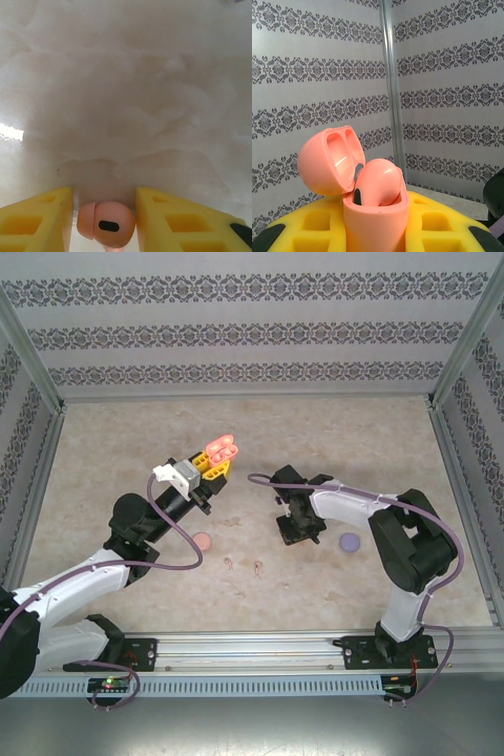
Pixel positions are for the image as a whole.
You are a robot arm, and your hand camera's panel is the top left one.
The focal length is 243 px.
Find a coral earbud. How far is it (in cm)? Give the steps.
Location: (106, 222)
Edges: (80, 209), (131, 234)
Size in pixels = sqrt((131 - 80)^2 + (234 - 209)^2) = 57 px
Real size: about 2.0 cm
Distance = focal length * real size / size in pixels = 243 * 2.0 / 57 = 8.5 cm
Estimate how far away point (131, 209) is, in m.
0.094
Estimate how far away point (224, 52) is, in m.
0.075
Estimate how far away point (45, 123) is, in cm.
8.2
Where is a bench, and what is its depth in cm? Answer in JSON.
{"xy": [152, 80], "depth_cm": 7.7}
